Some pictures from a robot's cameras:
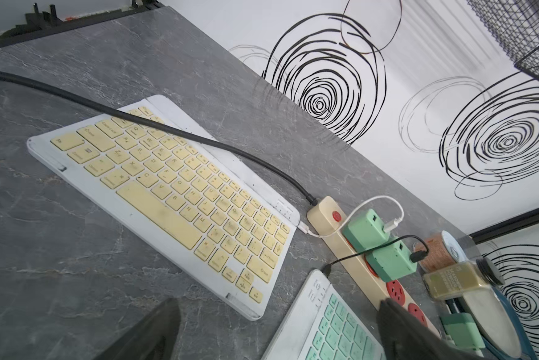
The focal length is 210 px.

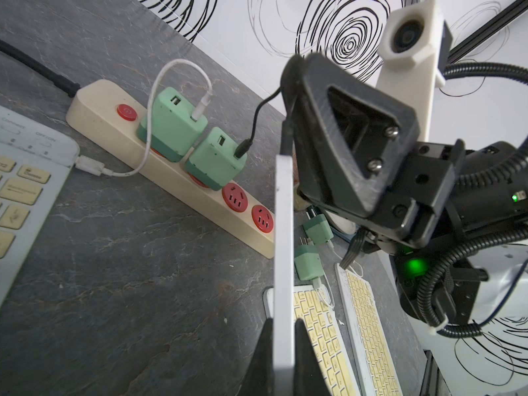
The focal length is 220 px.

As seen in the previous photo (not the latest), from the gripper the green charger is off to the right.
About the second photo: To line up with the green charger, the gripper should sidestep left.
